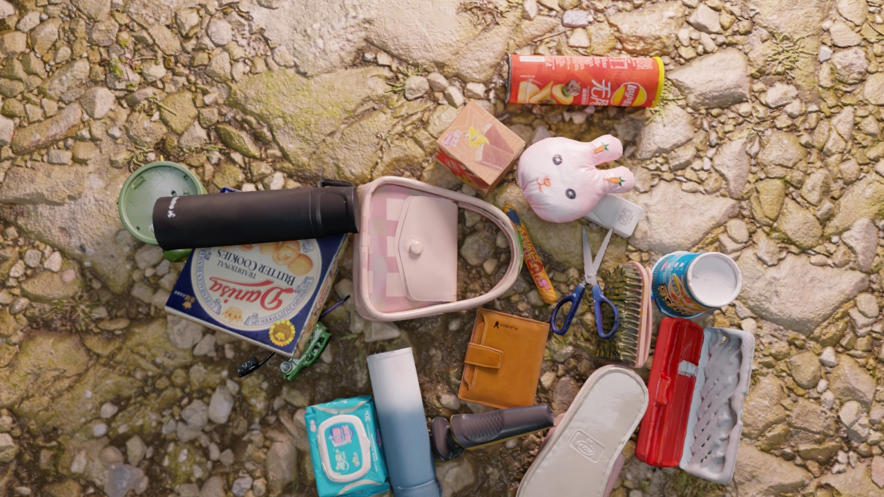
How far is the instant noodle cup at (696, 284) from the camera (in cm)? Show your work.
Opposite edges: (651, 284), (741, 284)
True size across the line of sight ≈ 12.1 cm
Size in pixels = 741 - 651 = 90 px
Focal length ≈ 630 px
Distance from the camera = focal length * true size / size in pixels = 630 * 12.1 / 90 = 84.7 cm
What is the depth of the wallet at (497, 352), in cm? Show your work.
Opposite edges: (512, 314), (493, 407)
True size across the line of sight ≈ 13.2 cm
Size in pixels = sqrt((512 - 493)^2 + (407 - 314)^2) = 95 px
Distance from the camera = focal length * true size / size in pixels = 630 * 13.2 / 95 = 87.5 cm
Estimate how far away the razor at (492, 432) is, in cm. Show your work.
Opposite edges: (430, 440), (554, 422)
True size across the line of sight ≈ 16.7 cm
Size in pixels = sqrt((554 - 430)^2 + (440 - 422)^2) = 125 px
Distance from the camera = focal length * true size / size in pixels = 630 * 16.7 / 125 = 84.2 cm
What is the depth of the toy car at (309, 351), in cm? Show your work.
Opposite edges: (327, 328), (284, 378)
True size across the line of sight ≈ 9.1 cm
Size in pixels = sqrt((327 - 284)^2 + (378 - 328)^2) = 66 px
Distance from the camera = focal length * true size / size in pixels = 630 * 9.1 / 66 = 86.9 cm
